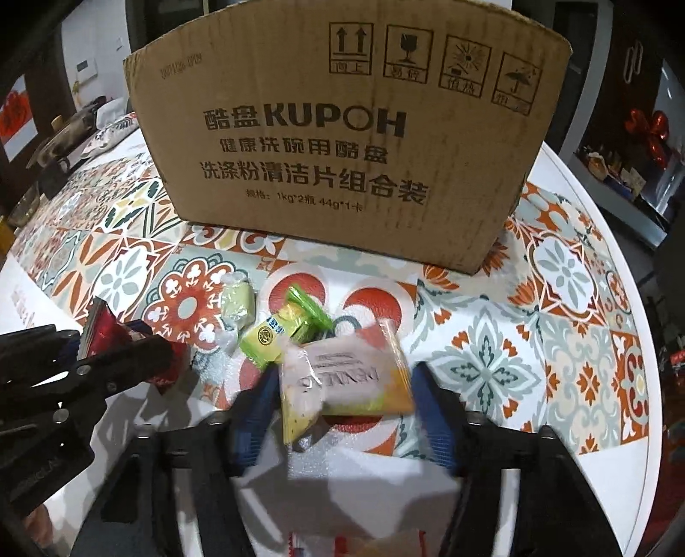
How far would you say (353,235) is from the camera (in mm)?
157

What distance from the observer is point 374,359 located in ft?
0.374

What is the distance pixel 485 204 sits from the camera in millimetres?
111

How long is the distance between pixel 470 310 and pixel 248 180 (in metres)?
0.152

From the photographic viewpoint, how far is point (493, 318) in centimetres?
14.4

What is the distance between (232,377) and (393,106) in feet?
0.482

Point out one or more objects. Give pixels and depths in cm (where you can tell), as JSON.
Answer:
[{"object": "brown KUPOH cardboard box", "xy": [342, 142], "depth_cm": 10.4}, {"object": "packet", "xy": [107, 133]}, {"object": "pale green wrapped sweet", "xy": [238, 300], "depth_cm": 13.9}]

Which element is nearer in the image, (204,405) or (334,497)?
(334,497)

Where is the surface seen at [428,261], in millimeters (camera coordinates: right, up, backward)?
(51, 21, -159)

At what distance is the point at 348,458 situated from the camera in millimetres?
105

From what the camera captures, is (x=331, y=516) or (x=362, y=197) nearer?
(x=331, y=516)

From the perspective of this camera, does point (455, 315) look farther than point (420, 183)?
Yes

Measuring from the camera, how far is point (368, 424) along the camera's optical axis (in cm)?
11.4

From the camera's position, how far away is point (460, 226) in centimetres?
12.8

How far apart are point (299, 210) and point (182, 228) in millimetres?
118

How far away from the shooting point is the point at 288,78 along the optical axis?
0.080 metres

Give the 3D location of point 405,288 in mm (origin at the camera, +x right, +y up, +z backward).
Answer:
(35, 4, -155)

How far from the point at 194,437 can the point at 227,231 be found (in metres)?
0.158
